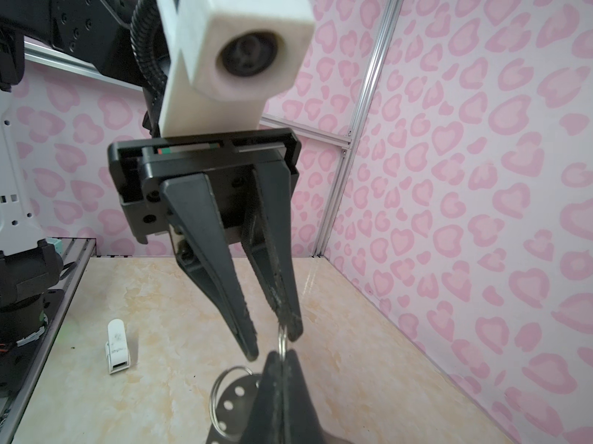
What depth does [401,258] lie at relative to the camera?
711 millimetres

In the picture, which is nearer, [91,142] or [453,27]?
[91,142]

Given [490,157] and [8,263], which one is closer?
[8,263]

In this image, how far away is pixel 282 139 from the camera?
0.506 ft

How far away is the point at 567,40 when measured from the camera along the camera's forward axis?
1.549 feet

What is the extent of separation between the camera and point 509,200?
1.713 ft

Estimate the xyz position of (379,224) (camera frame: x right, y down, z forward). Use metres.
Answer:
(0.250, 0.008, 0.781)

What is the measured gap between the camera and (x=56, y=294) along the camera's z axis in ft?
1.451

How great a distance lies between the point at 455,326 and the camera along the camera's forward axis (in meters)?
0.582

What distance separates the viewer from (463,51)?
616 millimetres

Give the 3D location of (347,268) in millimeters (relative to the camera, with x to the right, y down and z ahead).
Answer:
(174, 150, 879)

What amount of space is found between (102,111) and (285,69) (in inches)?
27.04

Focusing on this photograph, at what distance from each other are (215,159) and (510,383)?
659mm

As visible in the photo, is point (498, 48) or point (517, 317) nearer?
point (517, 317)

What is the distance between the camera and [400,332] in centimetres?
65.0

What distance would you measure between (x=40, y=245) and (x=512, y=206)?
2.639 feet

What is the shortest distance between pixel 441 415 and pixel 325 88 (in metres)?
0.805

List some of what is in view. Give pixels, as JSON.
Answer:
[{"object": "flat grey metal keyring", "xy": [235, 400]}]
